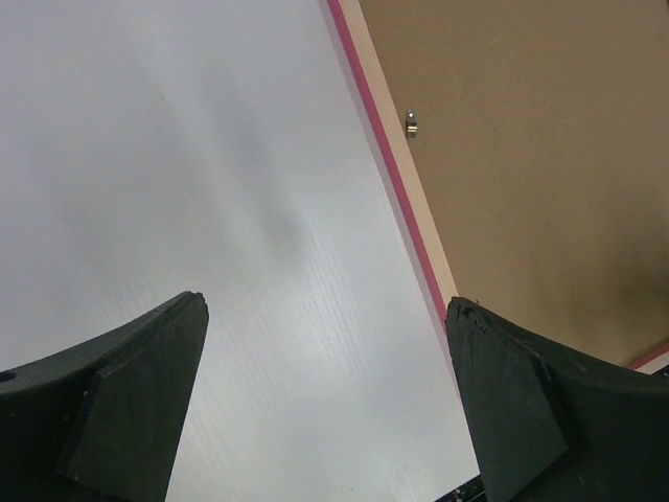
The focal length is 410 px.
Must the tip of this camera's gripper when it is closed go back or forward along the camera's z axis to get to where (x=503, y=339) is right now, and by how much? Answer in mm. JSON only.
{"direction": "back", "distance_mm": 48}

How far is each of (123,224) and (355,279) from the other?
17.9cm

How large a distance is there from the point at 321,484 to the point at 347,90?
328 millimetres

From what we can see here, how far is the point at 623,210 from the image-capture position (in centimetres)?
38.1

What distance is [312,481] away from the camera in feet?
1.143

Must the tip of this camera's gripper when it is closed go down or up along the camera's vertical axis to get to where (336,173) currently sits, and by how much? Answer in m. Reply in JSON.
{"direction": "up", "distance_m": 0.081}

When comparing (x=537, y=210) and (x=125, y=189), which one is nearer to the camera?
(x=125, y=189)

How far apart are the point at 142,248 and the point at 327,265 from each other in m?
0.139

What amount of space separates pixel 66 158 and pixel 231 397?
212 mm

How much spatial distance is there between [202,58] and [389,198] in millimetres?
174

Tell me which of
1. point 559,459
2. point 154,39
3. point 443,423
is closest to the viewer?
point 559,459

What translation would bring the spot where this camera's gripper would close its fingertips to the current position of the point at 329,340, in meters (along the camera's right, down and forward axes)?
(-0.001, 0.053, 0.189)

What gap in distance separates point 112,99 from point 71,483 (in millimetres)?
277

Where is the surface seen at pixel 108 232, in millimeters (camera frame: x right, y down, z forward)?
(-162, -15, 290)

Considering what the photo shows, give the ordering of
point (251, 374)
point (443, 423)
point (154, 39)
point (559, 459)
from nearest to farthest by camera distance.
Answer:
point (559, 459), point (154, 39), point (251, 374), point (443, 423)

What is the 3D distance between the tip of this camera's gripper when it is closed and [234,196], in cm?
18.4

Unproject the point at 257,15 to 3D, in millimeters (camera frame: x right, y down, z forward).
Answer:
(-57, -174, 297)

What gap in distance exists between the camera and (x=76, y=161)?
0.921 ft

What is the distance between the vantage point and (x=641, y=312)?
1.309ft

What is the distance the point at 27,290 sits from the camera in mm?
282

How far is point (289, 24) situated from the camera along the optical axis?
0.994 ft

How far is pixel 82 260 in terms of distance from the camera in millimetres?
288

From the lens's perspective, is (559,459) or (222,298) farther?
(222,298)

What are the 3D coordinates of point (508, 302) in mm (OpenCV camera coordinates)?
(154, 44, 365)

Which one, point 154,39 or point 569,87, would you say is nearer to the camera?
point 154,39

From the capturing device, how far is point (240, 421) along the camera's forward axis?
0.328 m

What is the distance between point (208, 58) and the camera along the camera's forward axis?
11.53 inches
